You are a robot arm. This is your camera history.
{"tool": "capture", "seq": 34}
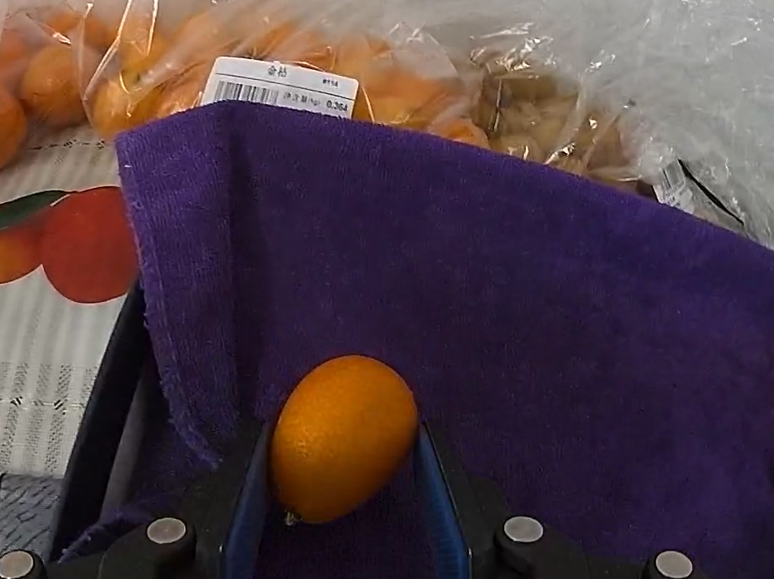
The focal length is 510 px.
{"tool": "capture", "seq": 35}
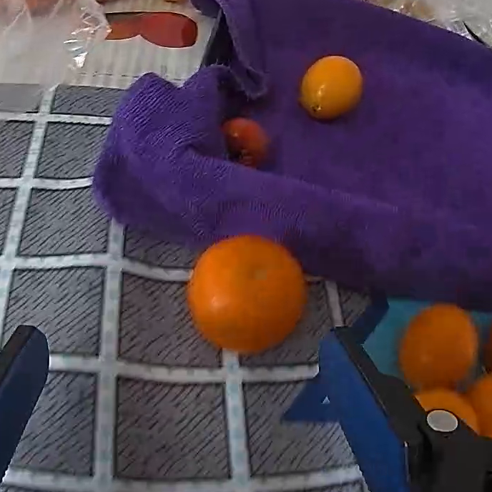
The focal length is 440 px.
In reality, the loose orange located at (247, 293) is 0.039m wide.
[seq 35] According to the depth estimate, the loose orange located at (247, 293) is 0.132m from the camera.
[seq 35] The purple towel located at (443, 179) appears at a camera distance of 0.206m.
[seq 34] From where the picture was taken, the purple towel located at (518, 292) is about 0.171m away.
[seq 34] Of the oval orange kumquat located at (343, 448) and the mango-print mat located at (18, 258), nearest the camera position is the oval orange kumquat.
